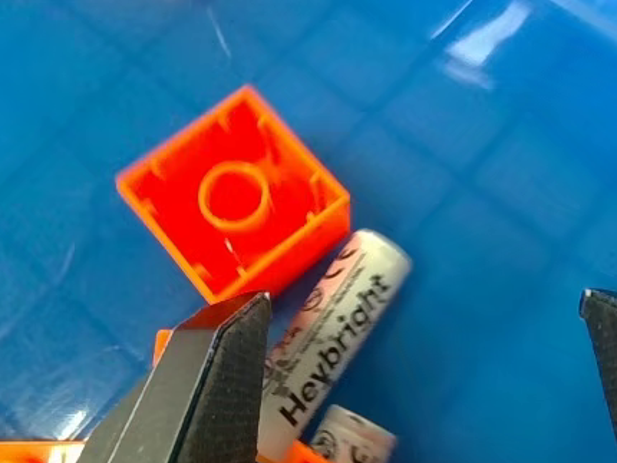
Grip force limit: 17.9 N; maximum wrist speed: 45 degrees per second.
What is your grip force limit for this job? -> 17.9 N
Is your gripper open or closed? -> Your gripper is open, with a wide gap between its dark fingers.
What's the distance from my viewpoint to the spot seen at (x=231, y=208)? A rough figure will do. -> 12 cm.
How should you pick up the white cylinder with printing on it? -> Grip it gently across its narrow width so that it doesn't roll away.
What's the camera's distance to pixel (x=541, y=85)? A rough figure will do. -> 15 cm.
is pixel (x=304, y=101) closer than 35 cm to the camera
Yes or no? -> Yes.
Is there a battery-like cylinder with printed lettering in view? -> Yes, a white cylinder with dark lettering lies on the blue surface.
